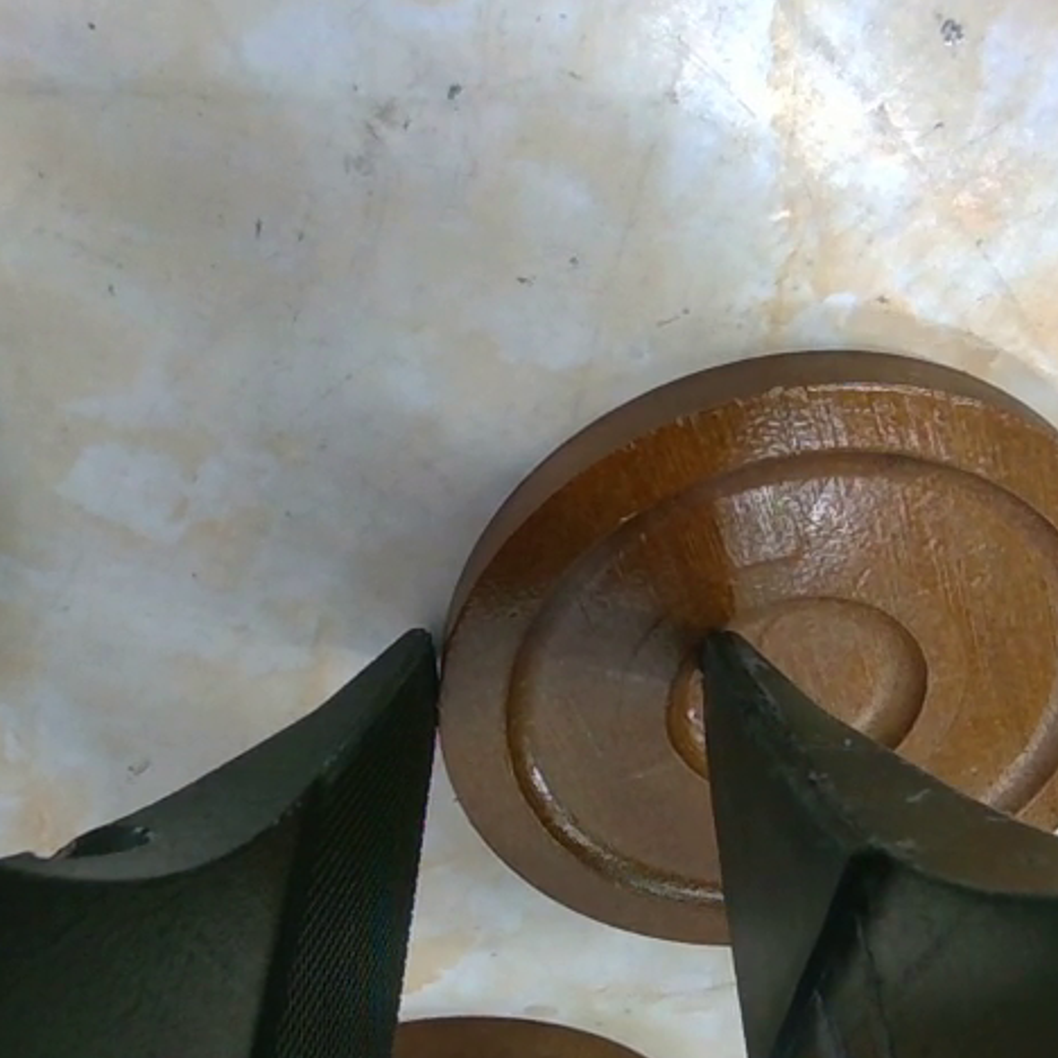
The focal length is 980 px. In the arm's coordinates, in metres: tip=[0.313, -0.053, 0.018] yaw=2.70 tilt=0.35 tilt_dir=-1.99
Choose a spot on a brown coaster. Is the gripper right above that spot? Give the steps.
Brown coaster: pixel (862, 577)
Going straight down, the gripper lands at: (570, 658)
Offset right in the image: about 0.041 m
Offset up in the image: about 0.016 m
Image right, in the arm's axes = (cos(yaw), sin(yaw)) = (cos(2.70), sin(2.70)) = (-0.904, 0.427)
Image up, in the arm's axes = (-sin(yaw), cos(yaw)) = (-0.427, -0.904)
Move = offset right * image right + offset up * image up = 0.041 * (-0.904, 0.427) + 0.016 * (-0.427, -0.904) = (-0.044, 0.003) m
Goal = tip + move = (0.313, -0.053) + (-0.044, 0.003) = (0.269, -0.050) m
Length of the move = sqrt((-0.044)^2 + 0.003^2) = 0.044 m
Lined up (within 0.02 m)? 0.044 >= 0.02, so no
